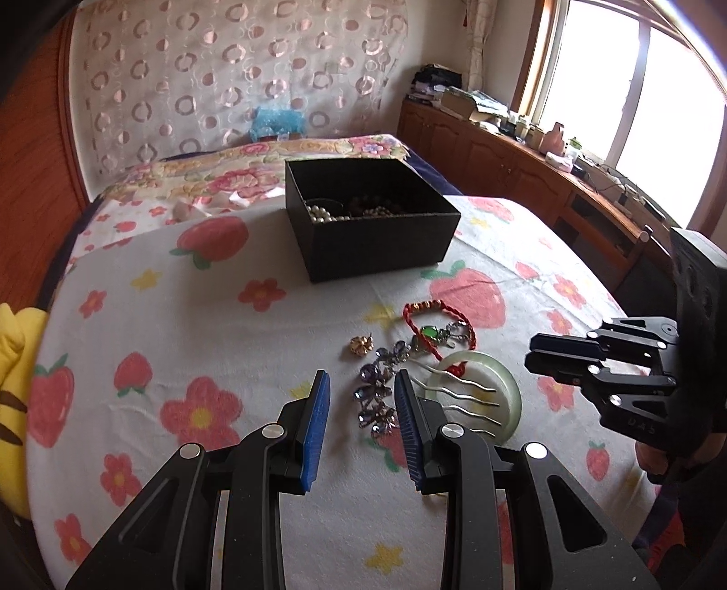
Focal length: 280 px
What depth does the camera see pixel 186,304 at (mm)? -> 186mm
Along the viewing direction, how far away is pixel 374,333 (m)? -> 0.19m
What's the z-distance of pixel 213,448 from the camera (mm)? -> 125mm
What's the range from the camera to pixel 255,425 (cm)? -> 14cm
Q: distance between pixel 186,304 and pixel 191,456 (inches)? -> 6in
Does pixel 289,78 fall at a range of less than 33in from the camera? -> nope
